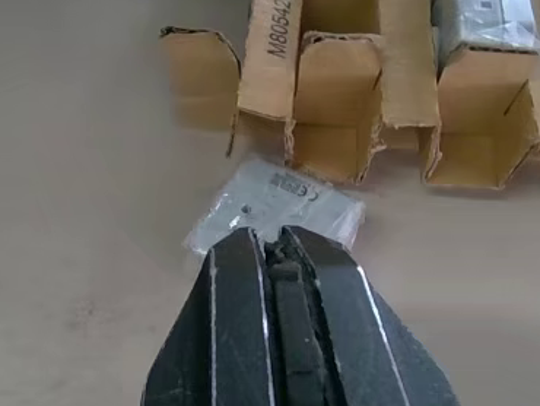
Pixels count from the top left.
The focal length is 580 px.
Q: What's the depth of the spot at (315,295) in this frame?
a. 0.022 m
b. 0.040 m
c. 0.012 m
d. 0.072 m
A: d
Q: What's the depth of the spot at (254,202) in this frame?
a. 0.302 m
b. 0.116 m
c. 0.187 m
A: c
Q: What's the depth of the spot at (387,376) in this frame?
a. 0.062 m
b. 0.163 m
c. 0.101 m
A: a
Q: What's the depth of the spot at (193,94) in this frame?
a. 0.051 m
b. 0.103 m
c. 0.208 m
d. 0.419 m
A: c
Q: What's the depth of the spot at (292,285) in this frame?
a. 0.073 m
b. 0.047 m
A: a
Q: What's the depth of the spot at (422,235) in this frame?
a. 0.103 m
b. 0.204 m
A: b
